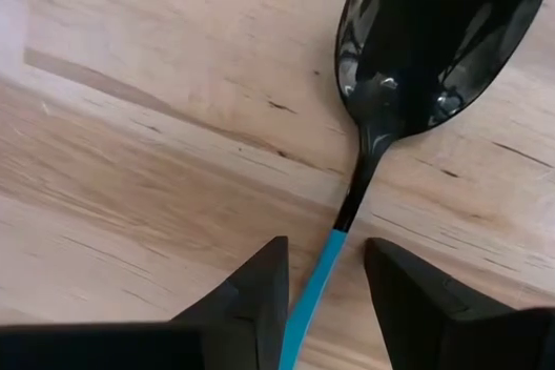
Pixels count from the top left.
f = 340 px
how much do we translate the arm in the plane perpendicular to the gripper's axis to target the spoon located at (414,63)

Right: 20 mm and up: 56 mm.

